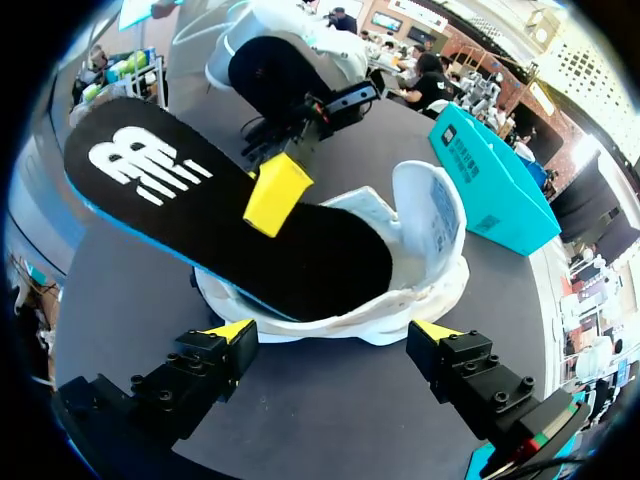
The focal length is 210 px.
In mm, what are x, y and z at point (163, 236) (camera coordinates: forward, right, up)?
(65, -69, 4)

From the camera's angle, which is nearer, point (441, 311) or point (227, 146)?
point (441, 311)

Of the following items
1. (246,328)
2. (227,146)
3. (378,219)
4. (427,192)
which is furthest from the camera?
(227,146)

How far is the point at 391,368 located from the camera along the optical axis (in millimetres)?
197

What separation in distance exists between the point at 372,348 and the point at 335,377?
0.05 m

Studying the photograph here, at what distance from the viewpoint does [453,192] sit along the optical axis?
0.10 m

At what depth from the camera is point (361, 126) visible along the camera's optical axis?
0.44 m

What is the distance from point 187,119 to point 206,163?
0.41 m

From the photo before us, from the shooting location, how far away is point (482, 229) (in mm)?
345

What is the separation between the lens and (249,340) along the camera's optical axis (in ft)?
0.30

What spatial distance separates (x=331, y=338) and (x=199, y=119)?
1.551ft

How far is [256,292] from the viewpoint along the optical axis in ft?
0.32

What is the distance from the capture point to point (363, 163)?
14.04 inches

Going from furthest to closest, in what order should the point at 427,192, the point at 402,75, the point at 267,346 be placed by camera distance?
1. the point at 402,75
2. the point at 267,346
3. the point at 427,192

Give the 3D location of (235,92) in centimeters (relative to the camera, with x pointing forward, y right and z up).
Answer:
(40.5, -26.3, 41.0)

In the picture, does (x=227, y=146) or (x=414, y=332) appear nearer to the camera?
(x=414, y=332)

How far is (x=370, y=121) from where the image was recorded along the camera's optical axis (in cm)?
47.0

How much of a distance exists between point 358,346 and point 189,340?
175 mm

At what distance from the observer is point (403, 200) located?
0.469 feet

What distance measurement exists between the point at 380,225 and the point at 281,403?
0.18 meters

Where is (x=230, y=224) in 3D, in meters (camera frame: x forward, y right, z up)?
(0.092, -0.049, 0.010)

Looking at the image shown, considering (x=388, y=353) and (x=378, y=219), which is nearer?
(x=378, y=219)

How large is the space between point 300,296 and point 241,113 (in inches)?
17.01
